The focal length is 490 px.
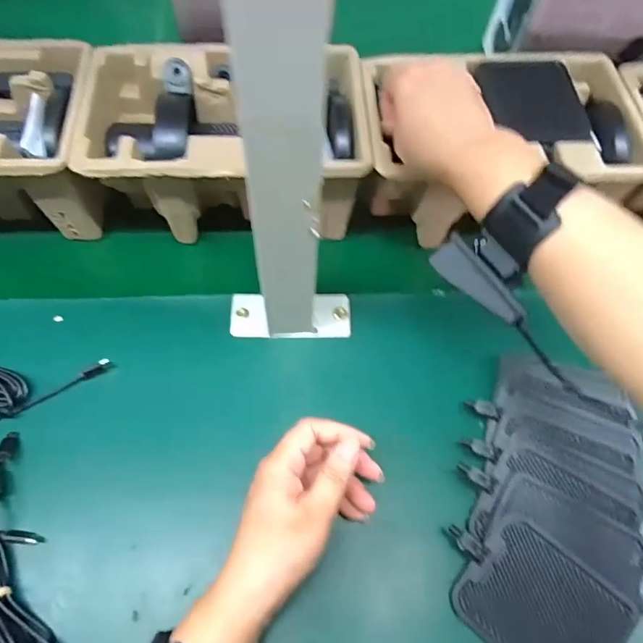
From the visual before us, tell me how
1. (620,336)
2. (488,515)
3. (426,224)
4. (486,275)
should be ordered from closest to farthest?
(620,336), (486,275), (488,515), (426,224)

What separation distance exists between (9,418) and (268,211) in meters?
0.265

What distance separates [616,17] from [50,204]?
0.538 meters

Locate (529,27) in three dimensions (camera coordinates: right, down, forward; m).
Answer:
(0.206, -0.291, 0.487)

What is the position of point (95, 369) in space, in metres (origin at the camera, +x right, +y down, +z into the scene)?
(-0.177, 0.038, 0.386)

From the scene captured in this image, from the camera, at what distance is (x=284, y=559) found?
27.0 centimetres

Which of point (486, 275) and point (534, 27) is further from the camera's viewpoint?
point (534, 27)

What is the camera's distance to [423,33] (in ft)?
2.193

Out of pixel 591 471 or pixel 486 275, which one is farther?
pixel 591 471

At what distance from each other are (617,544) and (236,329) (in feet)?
1.050

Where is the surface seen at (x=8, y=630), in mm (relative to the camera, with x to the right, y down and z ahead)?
(-193, 191, 304)

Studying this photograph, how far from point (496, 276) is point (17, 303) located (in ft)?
1.336

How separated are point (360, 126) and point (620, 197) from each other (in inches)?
9.10

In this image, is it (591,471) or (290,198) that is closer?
(290,198)

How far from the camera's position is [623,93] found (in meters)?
0.421

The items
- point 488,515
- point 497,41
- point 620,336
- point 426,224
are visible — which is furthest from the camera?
point 497,41

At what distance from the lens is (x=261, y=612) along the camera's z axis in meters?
0.263

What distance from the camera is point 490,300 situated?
0.316 m

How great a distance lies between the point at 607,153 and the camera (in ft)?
1.333

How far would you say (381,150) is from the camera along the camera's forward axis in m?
0.379

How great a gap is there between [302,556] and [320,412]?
0.195 m

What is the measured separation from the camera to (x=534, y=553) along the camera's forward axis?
1.084 feet

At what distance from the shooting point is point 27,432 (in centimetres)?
37.1
